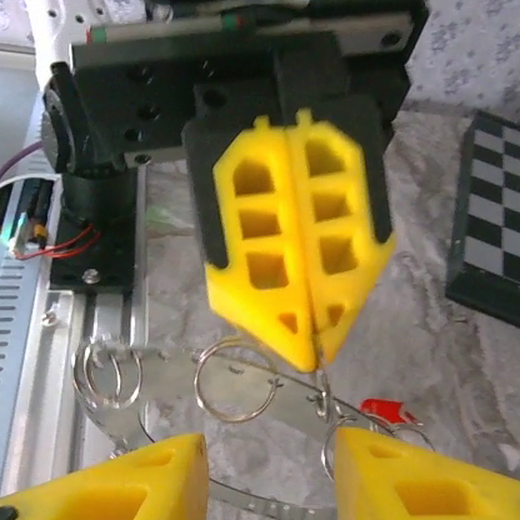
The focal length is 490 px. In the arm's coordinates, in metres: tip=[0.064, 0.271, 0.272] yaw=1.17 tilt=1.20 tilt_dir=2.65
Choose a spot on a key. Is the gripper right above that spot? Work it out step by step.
Key: pixel (383, 409)
Where the gripper would land: below the picture
Gap right in the picture: about 0.149 m
Gap up in the picture: about 0.149 m
Picture right, in the arm's axes = (cos(yaw), sin(yaw)) = (cos(1.17), sin(1.17)) = (0.390, 0.921)
Picture up, in the arm's axes = (-sin(yaw), cos(yaw)) = (-0.921, 0.390)
Move = gap right * picture right + gap up * picture up = 0.149 * (0.390, 0.921) + 0.149 * (-0.921, 0.390) = (-0.079, 0.195) m
Goal = tip + move = (0.064, 0.271) + (-0.079, 0.195) = (-0.015, 0.466) m
Length of the move = sqrt((-0.079)^2 + 0.195^2) = 0.210 m
Lined up (within 0.02 m)? 0.210 >= 0.02, so no
